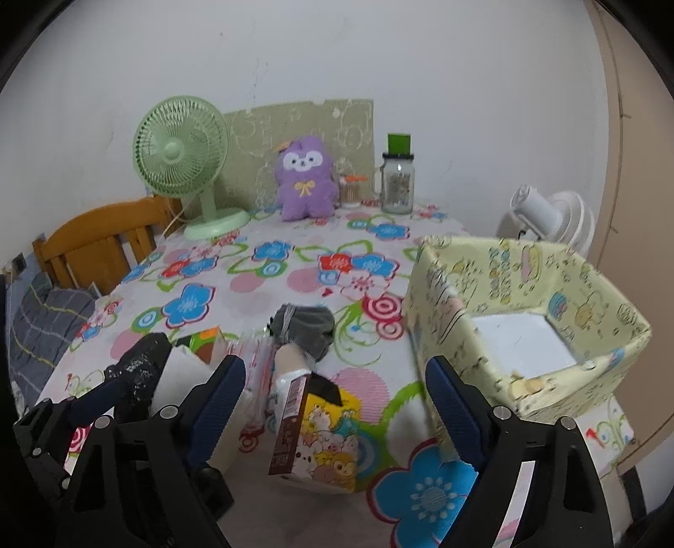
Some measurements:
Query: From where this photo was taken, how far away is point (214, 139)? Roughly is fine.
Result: ~39 cm
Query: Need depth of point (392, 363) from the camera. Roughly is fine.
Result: ~22 cm
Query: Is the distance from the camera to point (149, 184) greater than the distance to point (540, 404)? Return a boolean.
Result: true
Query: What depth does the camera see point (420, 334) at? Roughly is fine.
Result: ~20 cm
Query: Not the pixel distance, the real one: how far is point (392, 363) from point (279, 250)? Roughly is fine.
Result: ~28 cm
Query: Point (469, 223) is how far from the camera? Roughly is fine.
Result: ~72 cm
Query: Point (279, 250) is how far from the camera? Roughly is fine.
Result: ~43 cm
